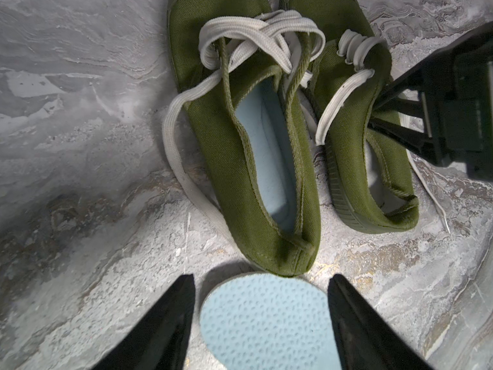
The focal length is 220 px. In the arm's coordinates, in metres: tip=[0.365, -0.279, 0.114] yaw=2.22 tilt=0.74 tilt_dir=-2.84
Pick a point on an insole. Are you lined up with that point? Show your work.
Insole: pixel (266, 321)
Where the gripper would land if lowered straight down: (229, 253)
Gap right in the image ≈ 0.034 m
Gap up in the image ≈ -0.054 m
Image right, in the arm's axes = (cos(yaw), sin(yaw)) = (cos(2.22), sin(2.22)) = (-0.605, 0.797)
Image up, in the arm's axes = (-sin(yaw), cos(yaw)) = (-0.797, -0.605)
Move = gap right × image right + gap up × image up = 0.034 × (-0.605, 0.797) + (-0.054) × (-0.797, -0.605) = (0.022, 0.060) m
Goal = tip + move = (0.365, -0.279) + (0.022, 0.060) = (0.387, -0.219) m
Length of the move = √(0.022² + 0.060²) = 0.064 m
Lined up (within 0.02 m)? 0.064 ≥ 0.02, so no
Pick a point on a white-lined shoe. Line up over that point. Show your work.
White-lined shoe: pixel (353, 133)
Where the gripper would land if lowered straight down: (229, 253)
Gap right in the image ≈ 0.090 m
Gap up in the image ≈ 0.091 m
Image right, in the arm's axes = (cos(yaw), sin(yaw)) = (cos(2.22), sin(2.22)) = (-0.605, 0.797)
Image up, in the arm's axes = (-sin(yaw), cos(yaw)) = (-0.797, -0.605)
Move = gap right × image right + gap up × image up = 0.090 × (-0.605, 0.797) + 0.091 × (-0.797, -0.605) = (-0.127, 0.017) m
Goal = tip + move = (0.365, -0.279) + (-0.127, 0.017) = (0.238, -0.262) m
Length of the move = √((-0.127)² + 0.017²) = 0.128 m
Lined up before the move (within 0.02 m)? 0.128 ≥ 0.02, so no
